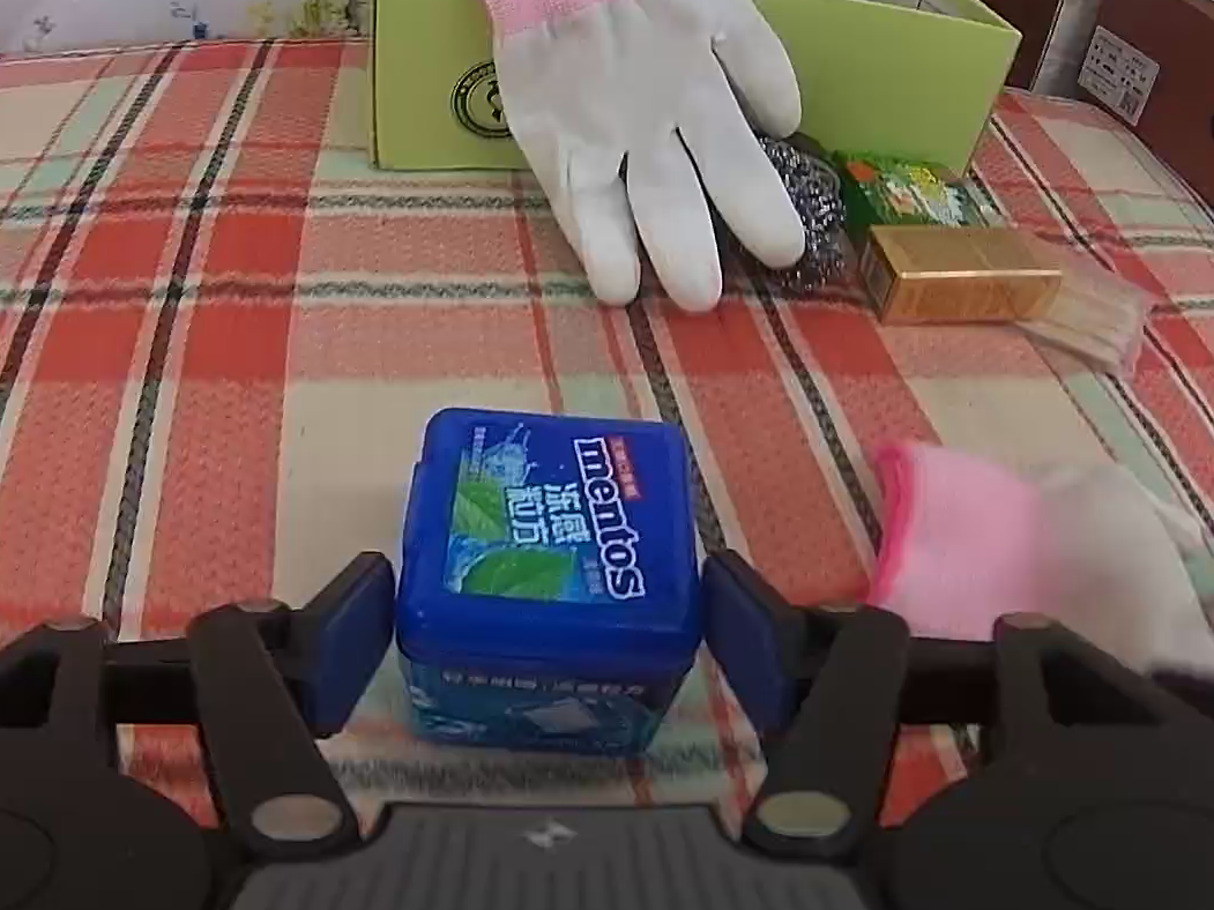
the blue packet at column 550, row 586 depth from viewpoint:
13.1 centimetres
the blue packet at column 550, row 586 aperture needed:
4.7 centimetres
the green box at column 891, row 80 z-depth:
32.7 centimetres
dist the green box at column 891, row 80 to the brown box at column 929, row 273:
9.5 centimetres
